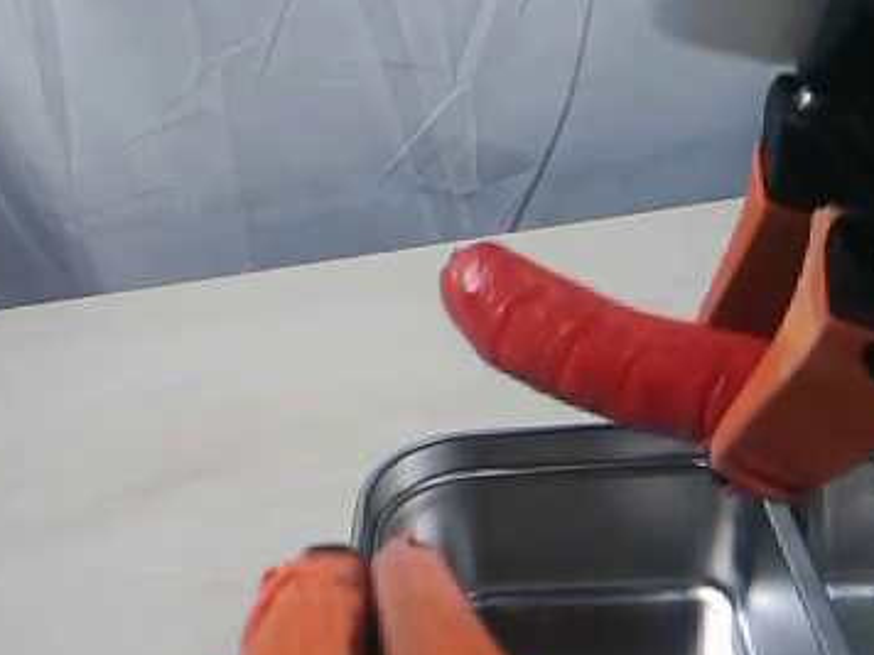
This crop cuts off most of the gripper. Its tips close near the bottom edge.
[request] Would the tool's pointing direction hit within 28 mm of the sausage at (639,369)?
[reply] no
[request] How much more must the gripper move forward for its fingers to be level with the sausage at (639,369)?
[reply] approx. 114 mm
